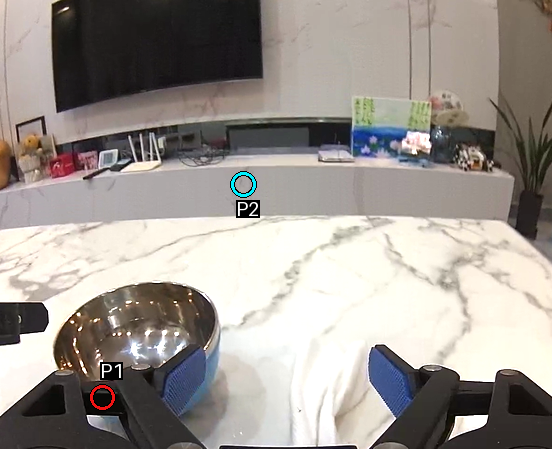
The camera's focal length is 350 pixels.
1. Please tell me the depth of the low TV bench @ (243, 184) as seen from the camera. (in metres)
1.56 meters
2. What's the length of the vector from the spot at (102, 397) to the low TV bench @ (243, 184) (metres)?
1.51 meters
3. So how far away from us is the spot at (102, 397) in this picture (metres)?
0.08 meters
